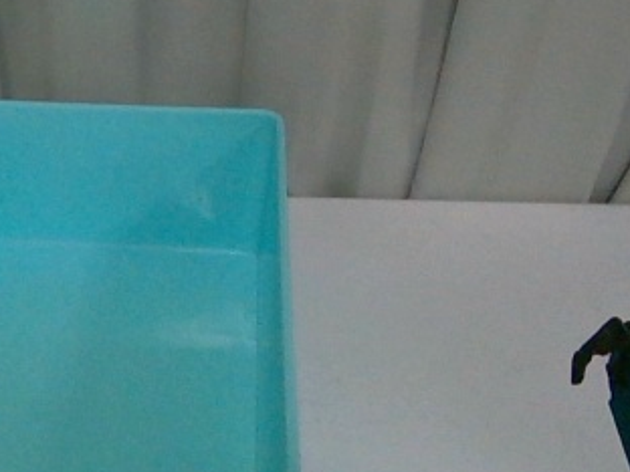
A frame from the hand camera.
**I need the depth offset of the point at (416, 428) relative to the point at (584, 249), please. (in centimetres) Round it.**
-14 centimetres

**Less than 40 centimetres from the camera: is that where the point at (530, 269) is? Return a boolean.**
false

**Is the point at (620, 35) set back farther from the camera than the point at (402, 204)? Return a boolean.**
false

